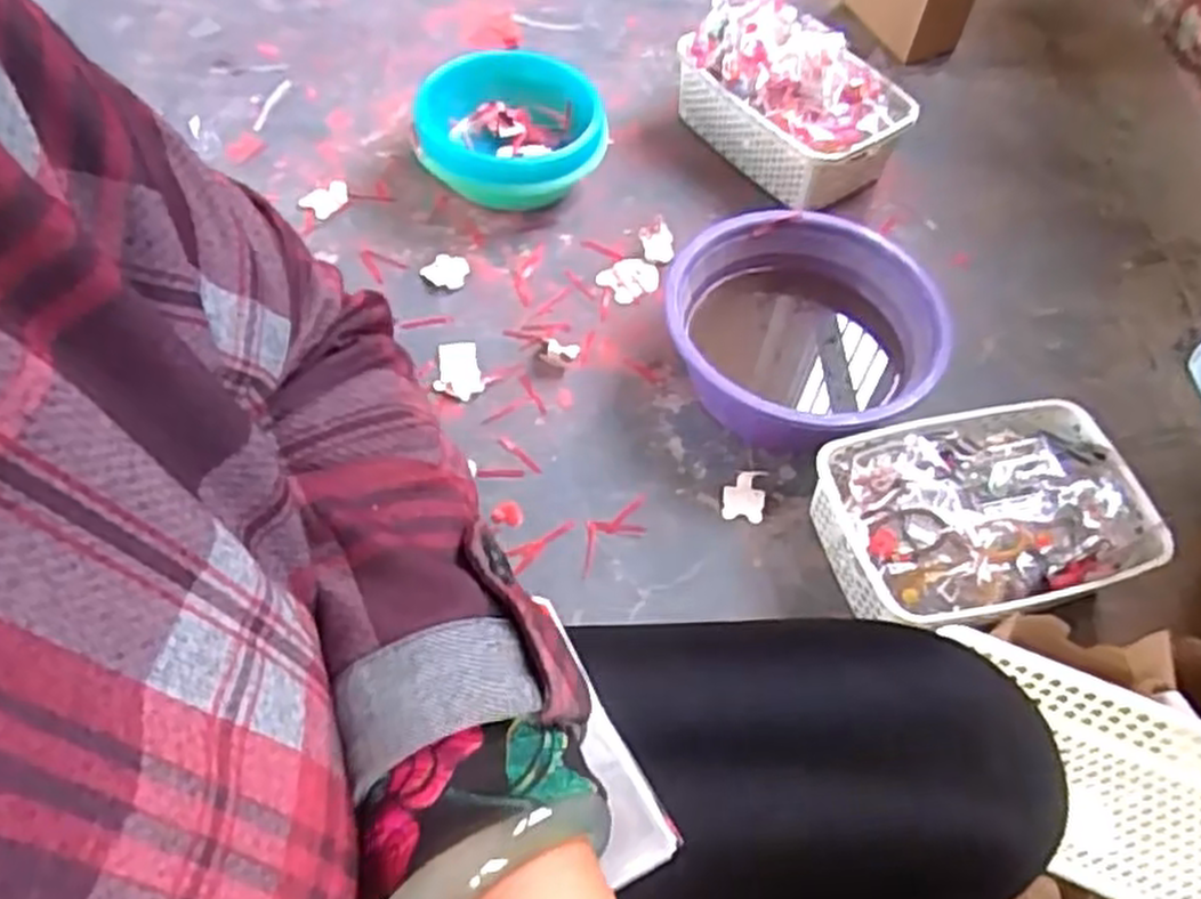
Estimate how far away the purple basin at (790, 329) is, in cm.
97.2
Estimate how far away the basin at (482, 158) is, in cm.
113.6
